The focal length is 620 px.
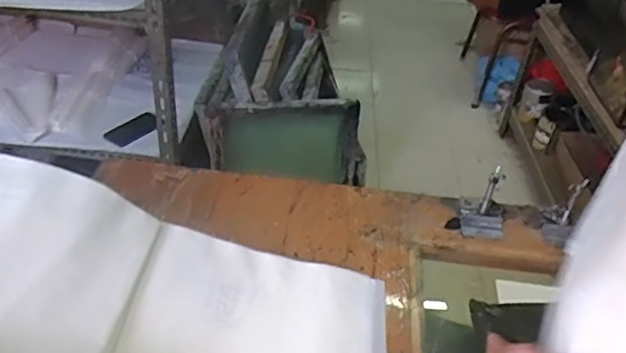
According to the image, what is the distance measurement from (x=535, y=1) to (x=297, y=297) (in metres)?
1.791

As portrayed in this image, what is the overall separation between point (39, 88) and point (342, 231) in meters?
1.175

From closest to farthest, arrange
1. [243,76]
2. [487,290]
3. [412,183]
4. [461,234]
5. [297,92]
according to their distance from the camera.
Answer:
[487,290] → [461,234] → [243,76] → [297,92] → [412,183]

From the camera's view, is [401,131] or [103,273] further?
[401,131]

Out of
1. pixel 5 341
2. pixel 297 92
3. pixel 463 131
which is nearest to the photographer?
pixel 5 341

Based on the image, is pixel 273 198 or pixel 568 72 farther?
pixel 568 72

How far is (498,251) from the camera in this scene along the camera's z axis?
34.39 inches

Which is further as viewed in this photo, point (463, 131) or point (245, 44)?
point (463, 131)

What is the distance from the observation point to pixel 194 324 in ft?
2.210

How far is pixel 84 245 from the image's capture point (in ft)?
2.152

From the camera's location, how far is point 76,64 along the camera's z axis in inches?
70.21

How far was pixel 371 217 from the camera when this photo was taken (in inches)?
35.15

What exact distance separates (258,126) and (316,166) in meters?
0.192

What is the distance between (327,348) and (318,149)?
0.994m

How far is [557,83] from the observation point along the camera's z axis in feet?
6.945

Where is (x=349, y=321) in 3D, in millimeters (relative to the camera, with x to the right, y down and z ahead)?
(43, 172, 735)

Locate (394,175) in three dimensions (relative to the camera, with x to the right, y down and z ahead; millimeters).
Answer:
(285, -5, 2150)

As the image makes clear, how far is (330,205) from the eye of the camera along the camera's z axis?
90.1cm

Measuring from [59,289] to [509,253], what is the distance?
1.939ft

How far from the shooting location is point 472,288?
0.803 metres

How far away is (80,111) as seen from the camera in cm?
161.4

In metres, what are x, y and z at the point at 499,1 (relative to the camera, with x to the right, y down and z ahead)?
(0.668, -0.627, 2.218)

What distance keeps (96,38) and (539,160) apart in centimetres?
147.2
